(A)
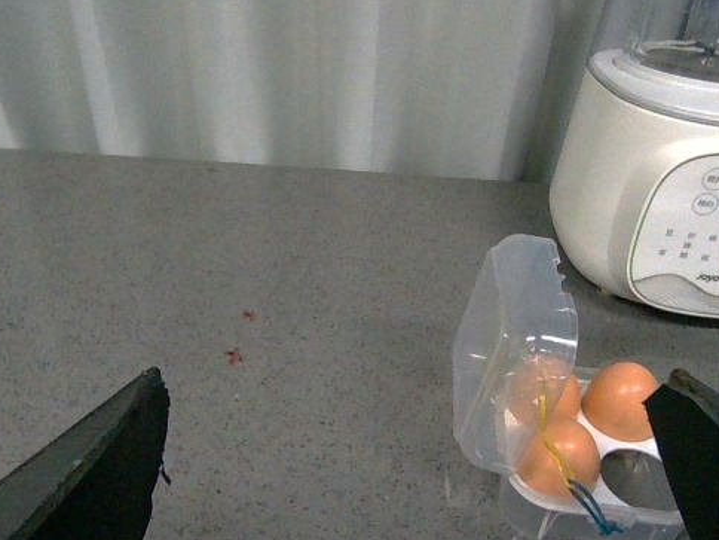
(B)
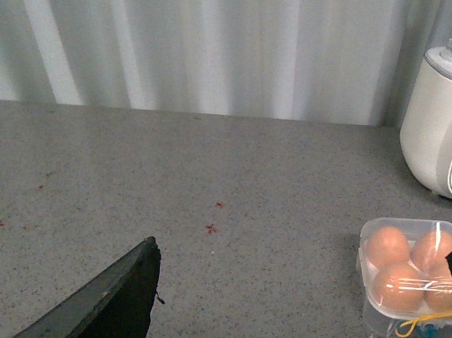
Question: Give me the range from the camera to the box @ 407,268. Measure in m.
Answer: 0.305 metres

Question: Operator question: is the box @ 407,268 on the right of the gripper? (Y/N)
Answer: Y

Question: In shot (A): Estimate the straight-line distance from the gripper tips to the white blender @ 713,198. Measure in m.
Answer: 0.391 metres

